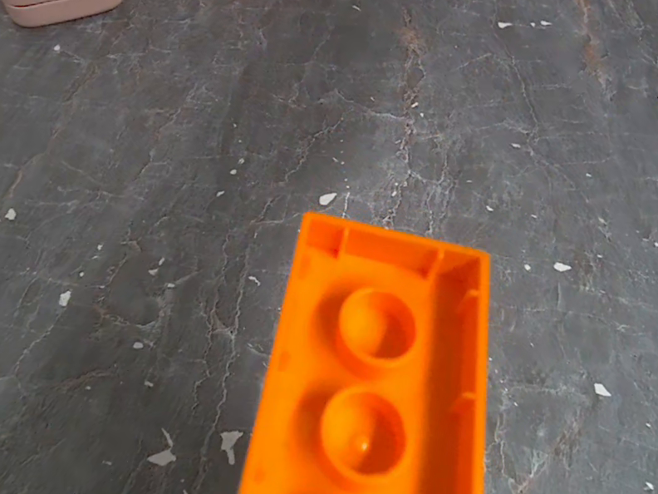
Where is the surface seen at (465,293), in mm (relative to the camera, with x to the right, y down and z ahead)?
(22, 7, 96)

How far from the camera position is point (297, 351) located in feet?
0.291

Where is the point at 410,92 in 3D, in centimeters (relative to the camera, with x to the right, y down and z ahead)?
(4.1, -7.7, 30.4)

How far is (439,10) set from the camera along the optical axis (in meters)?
0.343

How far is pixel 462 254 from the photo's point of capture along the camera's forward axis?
96 mm

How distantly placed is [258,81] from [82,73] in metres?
0.097

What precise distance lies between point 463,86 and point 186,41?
15.6 cm

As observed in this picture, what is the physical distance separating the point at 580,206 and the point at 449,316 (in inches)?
8.08

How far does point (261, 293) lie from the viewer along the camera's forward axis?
23.3cm

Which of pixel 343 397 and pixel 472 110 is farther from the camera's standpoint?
pixel 472 110

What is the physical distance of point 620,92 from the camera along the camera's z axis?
1.041ft

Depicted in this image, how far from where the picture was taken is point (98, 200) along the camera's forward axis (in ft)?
0.818

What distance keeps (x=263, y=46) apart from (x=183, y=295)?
0.154 meters

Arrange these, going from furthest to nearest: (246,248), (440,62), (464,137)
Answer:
(440,62) > (464,137) > (246,248)

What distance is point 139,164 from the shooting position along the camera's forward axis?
0.860 ft

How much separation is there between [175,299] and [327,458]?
164 millimetres

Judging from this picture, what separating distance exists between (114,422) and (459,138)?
203 mm

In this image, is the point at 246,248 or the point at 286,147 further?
the point at 286,147

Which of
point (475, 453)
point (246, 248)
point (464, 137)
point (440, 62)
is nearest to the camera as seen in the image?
point (475, 453)

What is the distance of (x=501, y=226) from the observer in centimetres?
26.4

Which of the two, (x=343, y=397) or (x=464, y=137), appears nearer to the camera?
(x=343, y=397)

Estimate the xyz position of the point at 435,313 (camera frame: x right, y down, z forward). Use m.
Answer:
(0.017, 0.010, 0.095)

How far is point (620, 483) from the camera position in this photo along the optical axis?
210 mm
